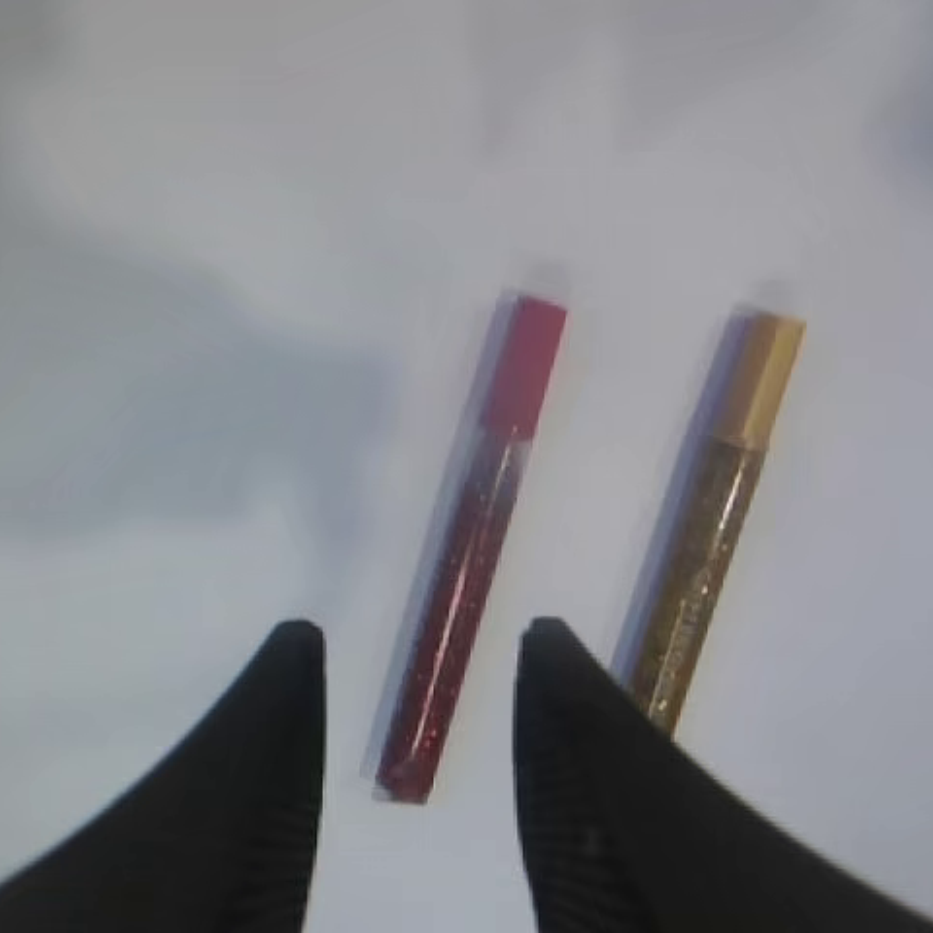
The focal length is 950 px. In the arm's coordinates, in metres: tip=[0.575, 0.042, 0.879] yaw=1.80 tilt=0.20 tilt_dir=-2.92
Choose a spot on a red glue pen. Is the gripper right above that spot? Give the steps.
Red glue pen: pixel (471, 547)
Going straight down, the gripper lands at: (415, 487)
Error right in the picture ≈ 0.014 m
Error up in the picture ≈ -0.012 m
Picture right, in the arm's axes = (cos(yaw), sin(yaw)) = (cos(1.80), sin(1.80)) = (-0.227, 0.974)
Picture up, in the arm's axes = (-sin(yaw), cos(yaw)) = (-0.974, -0.227)
Move = error right · picture right + error up · picture up = 0.014 · (-0.227, 0.974) + (-0.012) · (-0.974, -0.227) = (0.009, 0.016) m
Goal = tip + move = (0.575, 0.042) + (0.009, 0.016) = (0.584, 0.058) m
Length of the move = √(0.009² + 0.016²) = 0.018 m
Lined up (within 0.02 m)? 0.018 < 0.02, so yes
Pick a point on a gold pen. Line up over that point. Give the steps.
Gold pen: pixel (714, 514)
Going straight down, the gripper lands at: (415, 487)
Error right in the picture ≈ 0.070 m
Error up in the picture ≈ -0.003 m
Picture right, in the arm's axes = (cos(yaw), sin(yaw)) = (cos(1.80), sin(1.80)) = (-0.227, 0.974)
Picture up, in the arm's axes = (-sin(yaw), cos(yaw)) = (-0.974, -0.227)
Move = error right · picture right + error up · picture up = 0.070 · (-0.227, 0.974) + (-0.003) · (-0.974, -0.227) = (-0.013, 0.069) m
Goal = tip + move = (0.575, 0.042) + (-0.013, 0.069) = (0.562, 0.111) m
Length of the move = √((-0.013)² + 0.069²) = 0.070 m
Lined up already (within 0.02 m)? 0.070 ≥ 0.02, so no
